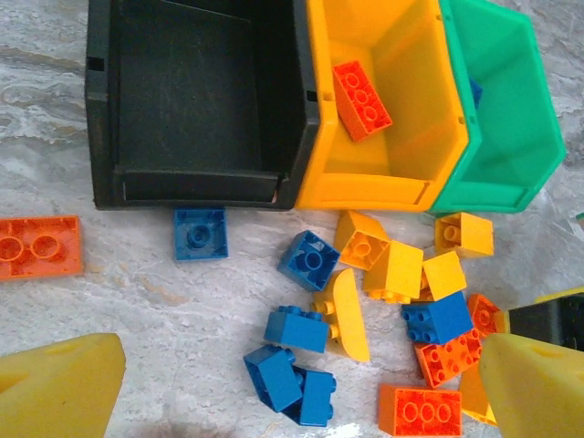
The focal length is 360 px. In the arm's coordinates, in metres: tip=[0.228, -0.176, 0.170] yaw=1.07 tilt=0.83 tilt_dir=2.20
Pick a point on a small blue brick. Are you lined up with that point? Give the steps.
Small blue brick: at (293, 328)
Spot straight below the gripper: (198, 335)
Gap right in the image: about 0.053 m
Gap up in the image: about 0.005 m
Image right, in the arm's axes = (cos(yaw), sin(yaw)) = (cos(1.07), sin(1.07)) = (0.480, 0.877)
Image up, in the arm's axes = (-sin(yaw), cos(yaw)) = (-0.877, 0.480)
Move = gap right * image right + gap up * image up = 0.053 * (0.480, 0.877) + 0.005 * (-0.877, 0.480) = (0.021, 0.049) m
Goal = tip + move = (0.228, -0.176) + (0.021, 0.049) = (0.249, -0.127) m
Distance to move = sqrt(0.021^2 + 0.049^2) = 0.053 m
Lined up (within 0.02 m)? 0.053 >= 0.02, so no
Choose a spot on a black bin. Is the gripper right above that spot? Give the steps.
Black bin: at (203, 118)
Spot straight below the gripper: (198, 335)
Gap right in the image: about -0.009 m
Gap up in the image: about 0.151 m
Image right, in the arm's axes = (cos(yaw), sin(yaw)) = (cos(1.07), sin(1.07)) = (0.480, 0.877)
Image up, in the arm's axes = (-sin(yaw), cos(yaw)) = (-0.877, 0.480)
Move = gap right * image right + gap up * image up = -0.009 * (0.480, 0.877) + 0.151 * (-0.877, 0.480) = (-0.137, 0.065) m
Goal = tip + move = (0.228, -0.176) + (-0.137, 0.065) = (0.091, -0.111) m
Distance to move = sqrt((-0.137)^2 + 0.065^2) = 0.152 m
Lined up (within 0.02 m)? 0.152 >= 0.02, so no
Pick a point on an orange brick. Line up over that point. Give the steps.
Orange brick: at (411, 411)
Spot straight below the gripper: (198, 335)
Gap right in the image: about 0.153 m
Gap up in the image: about -0.055 m
Image right, in the arm's axes = (cos(yaw), sin(yaw)) = (cos(1.07), sin(1.07)) = (0.480, 0.877)
Image up, in the arm's axes = (-sin(yaw), cos(yaw)) = (-0.877, 0.480)
Move = gap right * image right + gap up * image up = 0.153 * (0.480, 0.877) + (-0.055) * (-0.877, 0.480) = (0.122, 0.108) m
Goal = tip + move = (0.228, -0.176) + (0.122, 0.108) = (0.350, -0.068) m
Distance to move = sqrt(0.122^2 + 0.108^2) = 0.163 m
Lined up before moving (within 0.02 m)? 0.163 >= 0.02, so no
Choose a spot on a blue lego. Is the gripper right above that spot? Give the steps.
Blue lego: at (308, 260)
Spot straight below the gripper: (198, 335)
Gap right in the image: about 0.072 m
Gap up in the image: about 0.052 m
Image right, in the arm's axes = (cos(yaw), sin(yaw)) = (cos(1.07), sin(1.07)) = (0.480, 0.877)
Image up, in the arm's axes = (-sin(yaw), cos(yaw)) = (-0.877, 0.480)
Move = gap right * image right + gap up * image up = 0.072 * (0.480, 0.877) + 0.052 * (-0.877, 0.480) = (-0.011, 0.088) m
Goal = tip + move = (0.228, -0.176) + (-0.011, 0.088) = (0.217, -0.088) m
Distance to move = sqrt((-0.011)^2 + 0.088^2) = 0.089 m
Lined up (within 0.02 m)? 0.089 >= 0.02, so no
